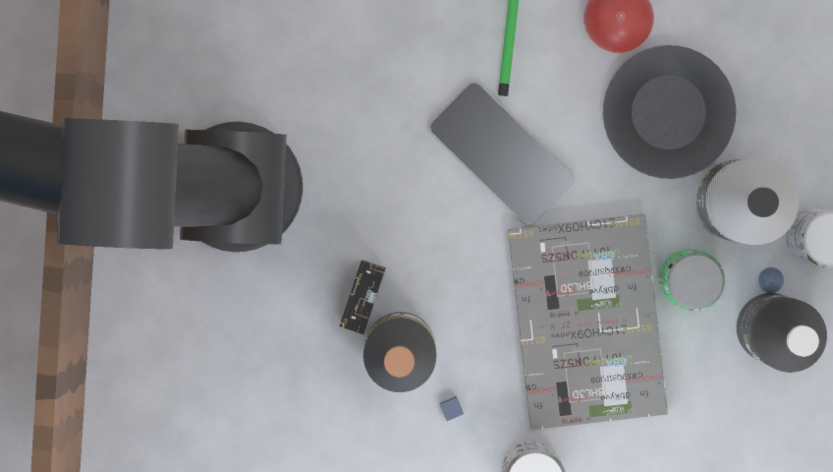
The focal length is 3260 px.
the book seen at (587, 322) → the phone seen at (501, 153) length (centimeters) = 21
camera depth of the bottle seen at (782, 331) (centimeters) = 332
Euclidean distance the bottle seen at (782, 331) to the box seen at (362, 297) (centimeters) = 46
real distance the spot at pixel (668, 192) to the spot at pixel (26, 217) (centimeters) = 98
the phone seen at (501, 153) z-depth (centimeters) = 355
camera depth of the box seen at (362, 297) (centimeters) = 347
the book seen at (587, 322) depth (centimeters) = 353
